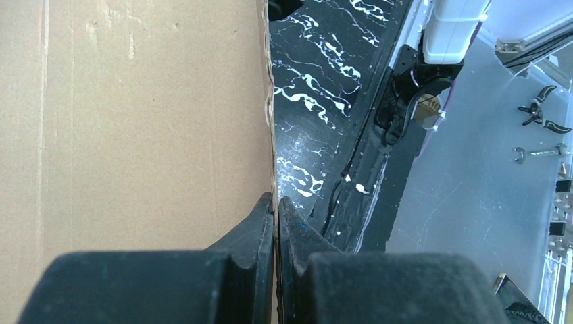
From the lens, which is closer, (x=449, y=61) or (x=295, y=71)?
(x=449, y=61)

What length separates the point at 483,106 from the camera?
65.9 cm

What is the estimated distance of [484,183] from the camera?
0.619 meters

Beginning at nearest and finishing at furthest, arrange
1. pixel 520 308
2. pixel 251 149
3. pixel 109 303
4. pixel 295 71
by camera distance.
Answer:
1. pixel 109 303
2. pixel 251 149
3. pixel 295 71
4. pixel 520 308

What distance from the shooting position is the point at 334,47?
56.2cm

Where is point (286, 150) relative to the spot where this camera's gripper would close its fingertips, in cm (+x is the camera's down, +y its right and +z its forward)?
(-4.2, 1.1, 34.5)

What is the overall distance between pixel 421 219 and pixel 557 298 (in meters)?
0.384

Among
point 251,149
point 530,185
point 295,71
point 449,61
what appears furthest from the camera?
point 530,185

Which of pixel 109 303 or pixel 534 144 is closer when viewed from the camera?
pixel 109 303

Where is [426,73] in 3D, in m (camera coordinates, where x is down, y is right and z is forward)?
(-0.152, 0.243, 0.484)

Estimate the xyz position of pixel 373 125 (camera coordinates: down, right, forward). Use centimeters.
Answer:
(-7.5, 17.6, 55.9)

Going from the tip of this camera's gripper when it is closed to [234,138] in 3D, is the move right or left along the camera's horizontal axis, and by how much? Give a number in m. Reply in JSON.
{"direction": "left", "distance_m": 0.020}

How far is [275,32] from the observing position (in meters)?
0.529

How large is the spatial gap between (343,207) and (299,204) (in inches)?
3.27

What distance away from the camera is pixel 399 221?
536 millimetres

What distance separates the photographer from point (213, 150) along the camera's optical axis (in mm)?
146

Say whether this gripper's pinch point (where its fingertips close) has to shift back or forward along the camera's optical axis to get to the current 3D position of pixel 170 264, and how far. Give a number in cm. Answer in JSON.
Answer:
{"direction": "back", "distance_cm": 11.6}

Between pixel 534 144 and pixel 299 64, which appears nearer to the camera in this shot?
pixel 299 64

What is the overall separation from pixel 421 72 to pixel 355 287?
1.770ft

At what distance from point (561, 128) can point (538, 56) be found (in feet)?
0.635

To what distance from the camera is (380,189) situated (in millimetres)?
533

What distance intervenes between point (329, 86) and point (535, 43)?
0.522 m

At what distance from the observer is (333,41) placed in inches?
22.20

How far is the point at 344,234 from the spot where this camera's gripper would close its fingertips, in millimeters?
383

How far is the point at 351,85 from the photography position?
55.9 cm

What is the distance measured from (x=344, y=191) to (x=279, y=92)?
0.208 meters

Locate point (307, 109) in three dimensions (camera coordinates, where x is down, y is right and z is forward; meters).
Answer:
(-0.099, 0.046, 0.521)
